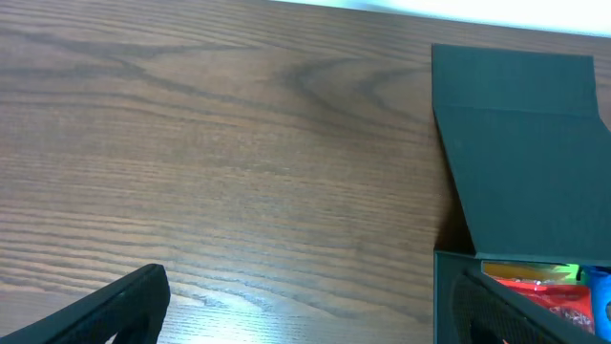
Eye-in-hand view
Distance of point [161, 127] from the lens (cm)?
34.4
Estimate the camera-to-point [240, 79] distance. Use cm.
35.6
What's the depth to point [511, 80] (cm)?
37.0
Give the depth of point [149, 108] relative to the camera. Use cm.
34.6
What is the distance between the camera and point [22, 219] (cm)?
32.2
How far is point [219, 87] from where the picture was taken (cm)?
35.4
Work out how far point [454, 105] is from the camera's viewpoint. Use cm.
36.1
